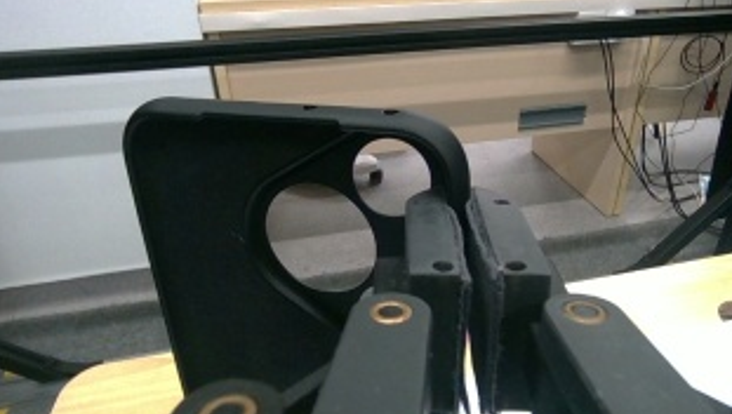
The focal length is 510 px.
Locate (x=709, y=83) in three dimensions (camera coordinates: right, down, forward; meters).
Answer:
(1.061, -0.381, 1.483)

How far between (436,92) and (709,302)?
3.363ft

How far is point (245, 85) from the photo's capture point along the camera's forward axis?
126.8cm

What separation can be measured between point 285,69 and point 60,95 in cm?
50.0

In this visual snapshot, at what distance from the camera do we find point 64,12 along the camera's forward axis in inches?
43.01

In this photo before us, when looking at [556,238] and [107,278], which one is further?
[556,238]

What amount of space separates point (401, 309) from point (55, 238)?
149.3 cm

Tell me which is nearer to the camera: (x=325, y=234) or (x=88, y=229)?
(x=88, y=229)

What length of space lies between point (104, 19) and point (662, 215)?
1724 mm

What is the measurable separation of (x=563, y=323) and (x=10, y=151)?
1426 millimetres

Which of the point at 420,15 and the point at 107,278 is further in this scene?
the point at 107,278

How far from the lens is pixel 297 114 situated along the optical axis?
119 millimetres

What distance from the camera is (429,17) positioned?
4.025 ft

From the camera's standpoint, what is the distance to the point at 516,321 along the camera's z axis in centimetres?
7.8

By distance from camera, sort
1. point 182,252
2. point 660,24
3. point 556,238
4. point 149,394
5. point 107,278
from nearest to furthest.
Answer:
1. point 182,252
2. point 149,394
3. point 660,24
4. point 107,278
5. point 556,238

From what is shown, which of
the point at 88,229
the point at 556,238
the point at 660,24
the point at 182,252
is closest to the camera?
the point at 182,252

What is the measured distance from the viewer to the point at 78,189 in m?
1.284

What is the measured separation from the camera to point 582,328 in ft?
0.214

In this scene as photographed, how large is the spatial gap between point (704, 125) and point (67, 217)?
1.917 m

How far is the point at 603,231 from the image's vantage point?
1.609 meters

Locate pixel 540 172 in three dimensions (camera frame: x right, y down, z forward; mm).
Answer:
(693, -135, 1976)

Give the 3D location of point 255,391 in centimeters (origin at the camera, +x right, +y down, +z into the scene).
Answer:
(-1.3, 2.2, 6.1)

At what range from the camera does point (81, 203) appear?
1304 millimetres
